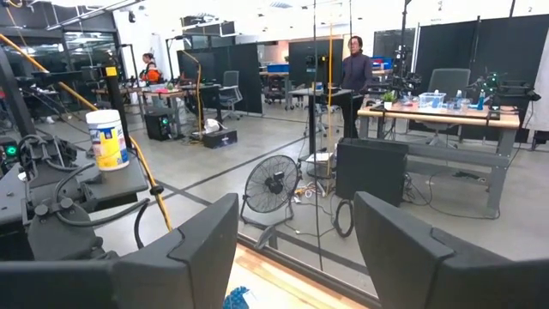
- What's the depth of point (364, 154) in this frame? Answer in feet.
= 8.2
- What is the Euclidean distance between point (364, 154) and point (12, 92)? Answer in feet.
= 7.7
- Distance from camera to point (213, 47): does it exceed 9 ft? Answer yes or no.
= yes
- Now find how far point (479, 172) is from point (213, 47). Answer in feet.
= 15.7
- the depth at point (412, 202)? Answer in feet.
= 8.7
- Depth of point (208, 214) from the viewer? Answer in feet.
= 0.3
- When you look at this photo, can you tell me which of the two, point (465, 49) or point (479, 172), is positioned farther away from the camera that took it?
= point (465, 49)
- Checking: how far is point (12, 92) from my camera right now? Answer in feet.
= 2.6
